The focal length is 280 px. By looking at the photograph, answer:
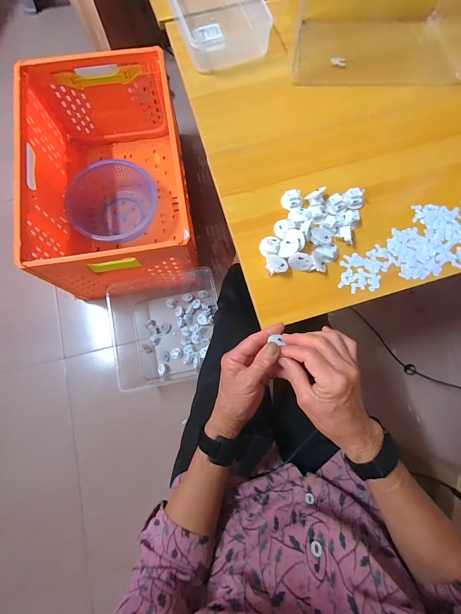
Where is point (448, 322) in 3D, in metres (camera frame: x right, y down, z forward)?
(0.724, 0.052, 0.924)

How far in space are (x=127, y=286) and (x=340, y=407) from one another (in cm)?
71.2

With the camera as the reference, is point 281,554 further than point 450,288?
No

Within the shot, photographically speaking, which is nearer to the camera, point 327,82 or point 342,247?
point 342,247

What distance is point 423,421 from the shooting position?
0.83m

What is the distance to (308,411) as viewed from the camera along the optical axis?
0.32 metres

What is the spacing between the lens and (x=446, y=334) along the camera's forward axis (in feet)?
3.04

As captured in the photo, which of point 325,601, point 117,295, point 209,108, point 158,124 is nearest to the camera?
point 325,601

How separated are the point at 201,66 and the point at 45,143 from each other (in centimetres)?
59.9

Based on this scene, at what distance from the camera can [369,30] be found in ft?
1.66

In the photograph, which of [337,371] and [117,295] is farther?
[117,295]

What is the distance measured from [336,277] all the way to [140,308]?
68.7 cm

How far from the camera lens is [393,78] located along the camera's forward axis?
49.1 cm

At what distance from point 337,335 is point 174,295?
2.187 feet

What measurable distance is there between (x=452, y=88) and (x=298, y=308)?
0.49 meters

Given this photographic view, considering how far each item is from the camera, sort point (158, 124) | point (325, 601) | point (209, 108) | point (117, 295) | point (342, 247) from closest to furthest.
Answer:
point (325, 601) → point (342, 247) → point (209, 108) → point (117, 295) → point (158, 124)

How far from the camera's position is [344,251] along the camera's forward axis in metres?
0.42

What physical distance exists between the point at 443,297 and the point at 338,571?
36.32 inches

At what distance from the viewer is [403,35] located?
496mm

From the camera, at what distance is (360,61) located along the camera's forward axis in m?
0.49

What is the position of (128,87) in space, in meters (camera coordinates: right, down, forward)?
(-0.315, -0.677, 0.854)

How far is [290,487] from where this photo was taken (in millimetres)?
382

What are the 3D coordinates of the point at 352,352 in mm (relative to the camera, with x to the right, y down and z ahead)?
(154, 58, 350)
